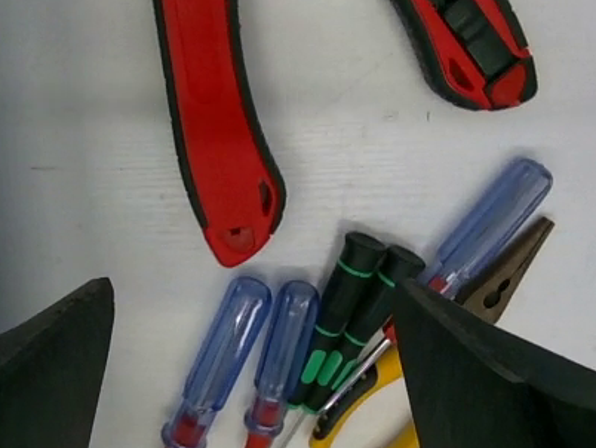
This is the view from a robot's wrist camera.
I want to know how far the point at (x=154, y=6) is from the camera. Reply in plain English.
From the lens, the point at (x=154, y=6) is about 20.4 cm away.
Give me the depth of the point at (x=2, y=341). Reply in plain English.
The point at (x=2, y=341) sits 9.9 cm from the camera.
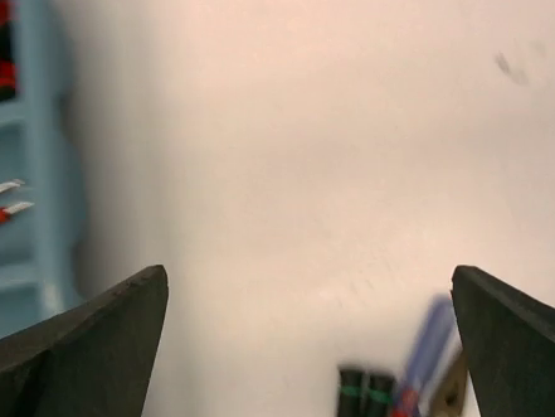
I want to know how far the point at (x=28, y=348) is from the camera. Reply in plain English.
From the lens, the point at (x=28, y=348) is about 9.0 cm away.
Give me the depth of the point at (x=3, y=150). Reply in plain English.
The point at (x=3, y=150) sits 38.9 cm from the camera.
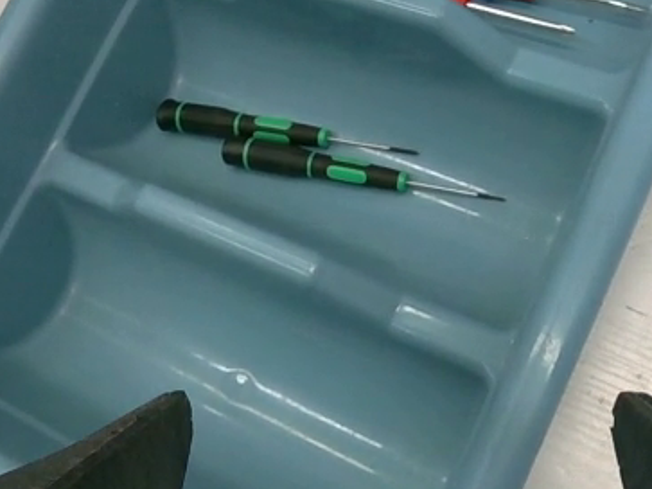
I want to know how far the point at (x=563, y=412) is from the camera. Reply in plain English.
From the lens, the point at (x=563, y=412) is about 30.0 cm away.
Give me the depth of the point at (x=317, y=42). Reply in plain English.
The point at (x=317, y=42) sits 35.3 cm from the camera.
